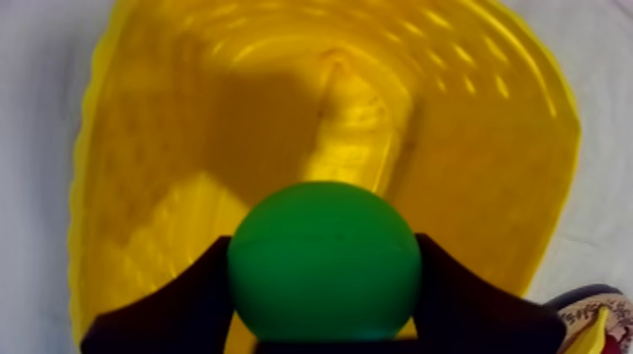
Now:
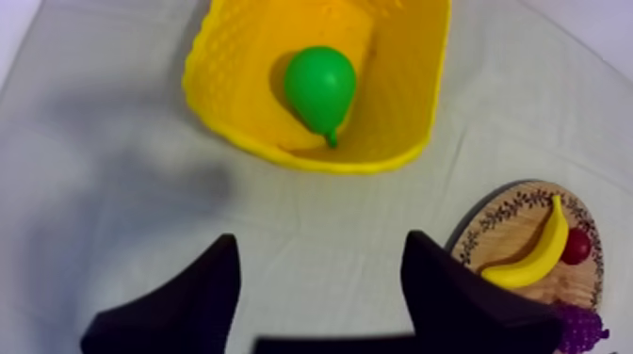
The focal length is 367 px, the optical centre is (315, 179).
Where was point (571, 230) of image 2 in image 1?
[607, 337]
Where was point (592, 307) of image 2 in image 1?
out of view
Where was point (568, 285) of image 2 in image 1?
out of view
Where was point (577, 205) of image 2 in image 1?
[624, 304]
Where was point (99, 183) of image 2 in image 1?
[52, 317]
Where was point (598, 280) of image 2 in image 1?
out of view
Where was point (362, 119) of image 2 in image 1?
hidden
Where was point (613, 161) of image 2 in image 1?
out of view
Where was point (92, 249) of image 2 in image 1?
out of view
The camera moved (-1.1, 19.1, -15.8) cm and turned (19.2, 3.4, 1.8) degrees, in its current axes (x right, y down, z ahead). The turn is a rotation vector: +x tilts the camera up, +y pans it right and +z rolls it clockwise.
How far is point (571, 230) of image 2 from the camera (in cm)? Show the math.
Same point in image 1: (607, 337)
Lens distortion: too large to triangulate
Estimated depth ≈ 39.1 cm
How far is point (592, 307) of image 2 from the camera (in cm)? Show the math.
Same point in image 1: out of view, so can't triangulate
Estimated depth ≈ 41.2 cm
